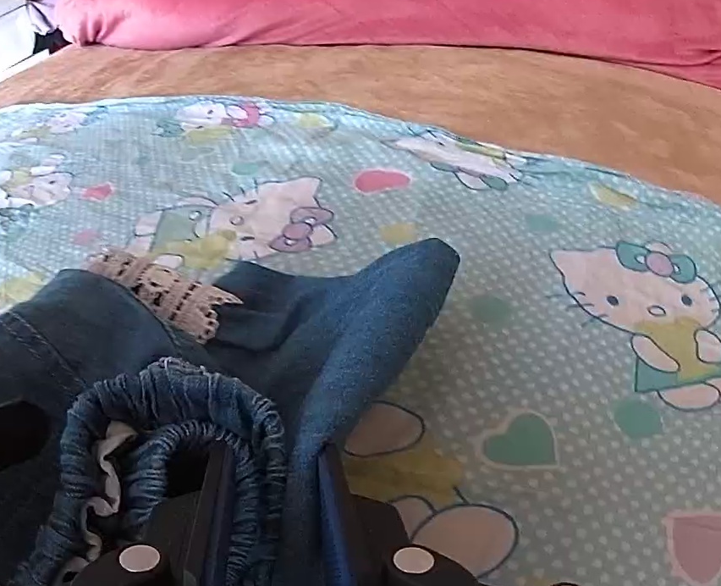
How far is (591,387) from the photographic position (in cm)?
20.0

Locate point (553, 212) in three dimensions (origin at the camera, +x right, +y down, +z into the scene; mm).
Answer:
(114, -47, 288)

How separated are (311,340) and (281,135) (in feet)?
0.826

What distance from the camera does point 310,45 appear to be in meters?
0.604

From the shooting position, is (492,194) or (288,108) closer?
(492,194)

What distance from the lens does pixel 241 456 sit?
0.117 meters

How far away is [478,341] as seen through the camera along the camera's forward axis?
22.1cm

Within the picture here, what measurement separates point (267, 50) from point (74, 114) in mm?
251

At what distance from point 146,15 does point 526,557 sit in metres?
0.801

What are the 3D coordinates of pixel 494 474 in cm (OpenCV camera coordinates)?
(5.0, 6.3, 17.4)

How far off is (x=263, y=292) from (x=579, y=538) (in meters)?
0.150

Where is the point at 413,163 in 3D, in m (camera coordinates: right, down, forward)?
(0.035, -0.082, 0.326)

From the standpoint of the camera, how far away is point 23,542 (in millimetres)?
107

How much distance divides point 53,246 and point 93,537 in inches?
10.80

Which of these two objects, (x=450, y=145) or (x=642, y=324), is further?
(x=450, y=145)

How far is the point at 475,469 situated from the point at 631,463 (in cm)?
6.4

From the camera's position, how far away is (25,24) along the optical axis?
134.0 cm

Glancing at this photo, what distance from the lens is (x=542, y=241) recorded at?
0.885 feet

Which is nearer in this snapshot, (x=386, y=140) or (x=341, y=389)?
(x=341, y=389)

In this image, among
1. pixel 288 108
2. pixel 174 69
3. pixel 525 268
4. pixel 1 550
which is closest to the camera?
pixel 1 550

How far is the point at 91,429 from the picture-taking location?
0.112 meters

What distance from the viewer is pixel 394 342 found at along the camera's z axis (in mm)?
159

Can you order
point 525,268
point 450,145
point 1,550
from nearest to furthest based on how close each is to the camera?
point 1,550 → point 525,268 → point 450,145
